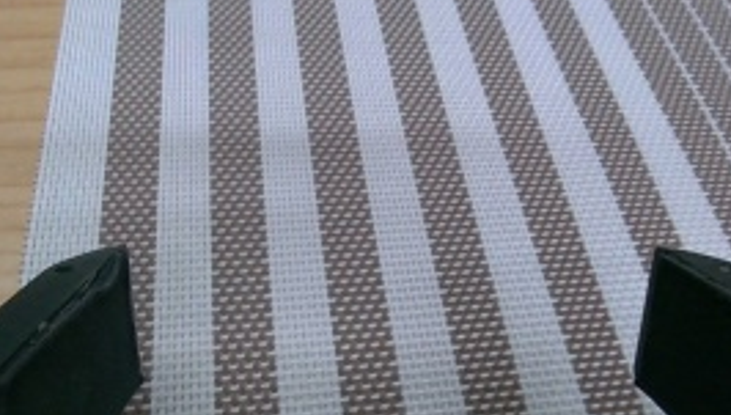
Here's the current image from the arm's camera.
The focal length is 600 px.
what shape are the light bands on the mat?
They are long, straight strips.

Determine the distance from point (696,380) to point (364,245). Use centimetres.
6.5 cm

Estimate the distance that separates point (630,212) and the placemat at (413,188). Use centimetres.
5.0 cm

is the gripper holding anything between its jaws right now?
No, nothing is held.

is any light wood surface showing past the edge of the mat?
Yes, on the left.

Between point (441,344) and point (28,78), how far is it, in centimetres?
11.4 cm

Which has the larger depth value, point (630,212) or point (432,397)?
point (630,212)

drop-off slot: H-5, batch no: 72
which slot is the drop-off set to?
The drop-off slot is H-5.

